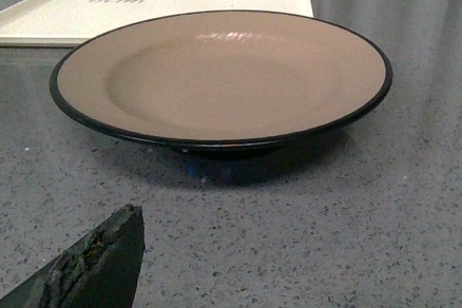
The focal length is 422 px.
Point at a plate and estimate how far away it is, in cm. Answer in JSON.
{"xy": [223, 77], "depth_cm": 32.5}
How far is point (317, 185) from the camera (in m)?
0.243
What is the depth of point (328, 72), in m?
0.310
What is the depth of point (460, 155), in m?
0.273
